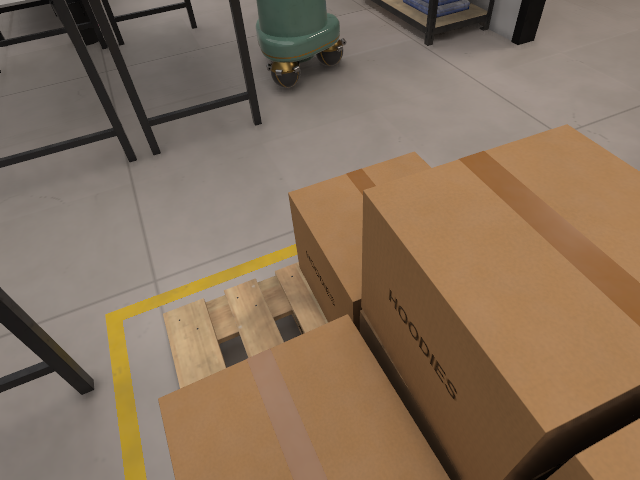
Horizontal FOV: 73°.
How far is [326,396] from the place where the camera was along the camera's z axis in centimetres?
72.7

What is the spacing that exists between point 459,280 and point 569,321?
11.9cm

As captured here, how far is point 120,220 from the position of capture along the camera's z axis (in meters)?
1.716

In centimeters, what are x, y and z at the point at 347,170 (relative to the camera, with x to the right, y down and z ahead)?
(11.7, -29.7, 184.3)

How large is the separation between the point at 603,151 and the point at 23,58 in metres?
3.421

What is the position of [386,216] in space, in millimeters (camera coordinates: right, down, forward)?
(90, -32, 584)

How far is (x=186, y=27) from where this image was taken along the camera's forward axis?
3045 mm

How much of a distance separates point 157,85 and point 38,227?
114.6 cm

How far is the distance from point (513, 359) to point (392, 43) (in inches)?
102.71

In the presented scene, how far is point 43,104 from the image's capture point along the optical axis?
2407mm

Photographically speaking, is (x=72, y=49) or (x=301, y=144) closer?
(x=301, y=144)

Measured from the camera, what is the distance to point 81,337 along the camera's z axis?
1.357m

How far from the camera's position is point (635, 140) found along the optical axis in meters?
1.861

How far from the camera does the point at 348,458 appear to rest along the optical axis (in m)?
0.659

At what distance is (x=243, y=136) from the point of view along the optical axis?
2068mm

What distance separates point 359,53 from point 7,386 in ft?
7.732

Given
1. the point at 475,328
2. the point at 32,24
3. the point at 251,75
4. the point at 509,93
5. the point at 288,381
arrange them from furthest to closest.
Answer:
the point at 32,24
the point at 509,93
the point at 251,75
the point at 288,381
the point at 475,328

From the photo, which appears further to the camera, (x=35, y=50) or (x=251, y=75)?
(x=35, y=50)

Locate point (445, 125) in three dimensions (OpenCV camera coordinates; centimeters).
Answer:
(58.9, -53.8, 202.6)

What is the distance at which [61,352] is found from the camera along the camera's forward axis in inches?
43.62

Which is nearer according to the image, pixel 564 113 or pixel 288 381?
pixel 288 381

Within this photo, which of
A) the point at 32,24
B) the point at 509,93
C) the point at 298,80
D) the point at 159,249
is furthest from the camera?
the point at 32,24

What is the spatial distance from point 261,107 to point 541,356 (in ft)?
6.712
